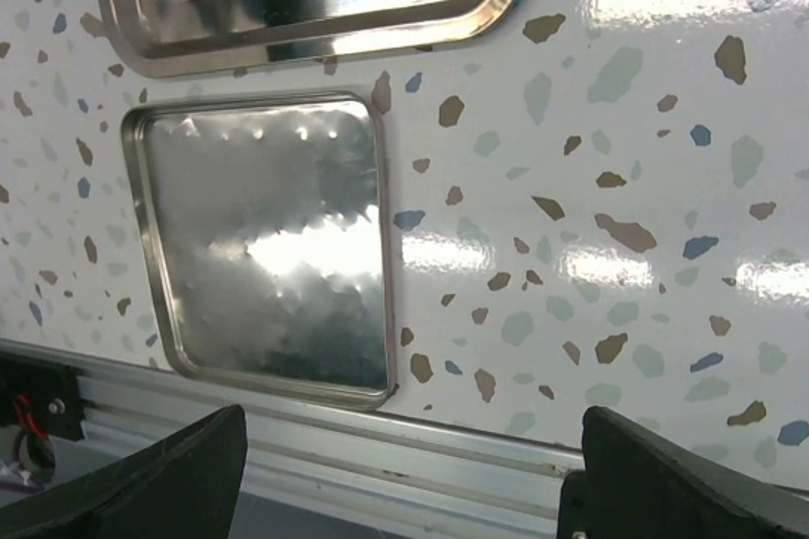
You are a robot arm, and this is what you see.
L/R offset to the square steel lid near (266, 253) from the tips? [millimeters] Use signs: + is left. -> +96
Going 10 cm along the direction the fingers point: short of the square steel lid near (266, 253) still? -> yes
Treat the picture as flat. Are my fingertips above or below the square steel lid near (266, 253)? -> below
